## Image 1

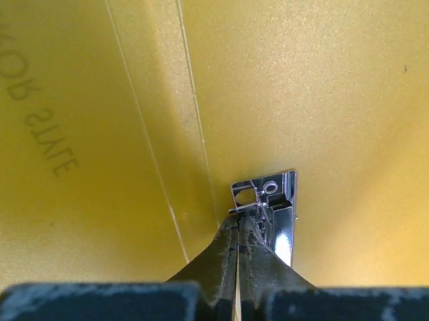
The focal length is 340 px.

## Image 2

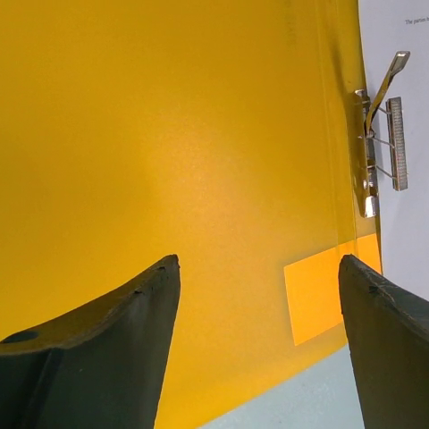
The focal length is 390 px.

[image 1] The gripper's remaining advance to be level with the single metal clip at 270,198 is 0.3 in.
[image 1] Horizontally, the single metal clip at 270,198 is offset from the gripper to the right.
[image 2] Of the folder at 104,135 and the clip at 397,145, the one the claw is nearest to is the folder.
